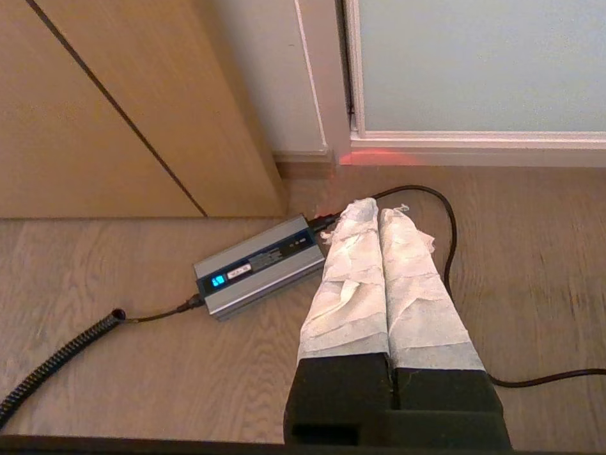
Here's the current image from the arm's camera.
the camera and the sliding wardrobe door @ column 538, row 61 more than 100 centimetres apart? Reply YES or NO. NO.
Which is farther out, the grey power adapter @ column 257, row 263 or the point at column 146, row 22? The grey power adapter @ column 257, row 263.
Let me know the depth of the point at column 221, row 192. Around 73.1 centimetres.
